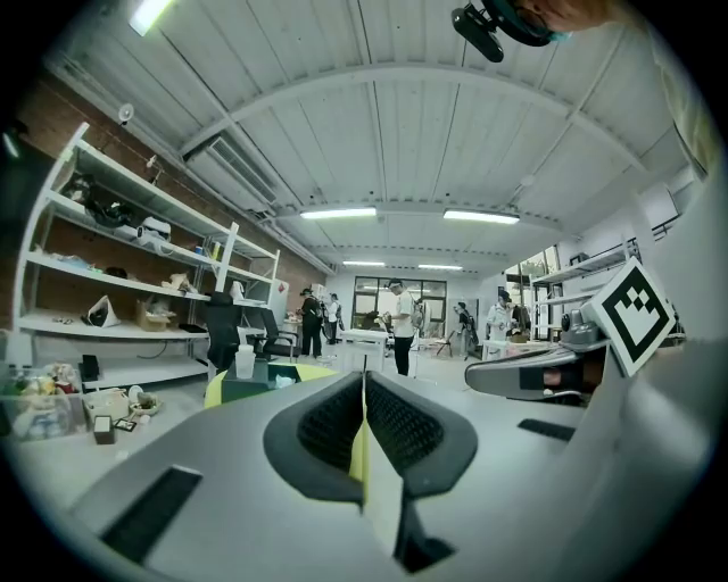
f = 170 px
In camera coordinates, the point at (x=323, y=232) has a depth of 429 centimetres.
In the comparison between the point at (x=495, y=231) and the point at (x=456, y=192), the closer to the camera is the point at (x=456, y=192).
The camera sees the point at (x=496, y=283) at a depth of 540 centimetres.
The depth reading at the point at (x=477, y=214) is 221 centimetres.
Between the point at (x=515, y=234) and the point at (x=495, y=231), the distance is 57 centimetres.
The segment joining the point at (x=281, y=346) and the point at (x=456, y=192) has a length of 369 centimetres.
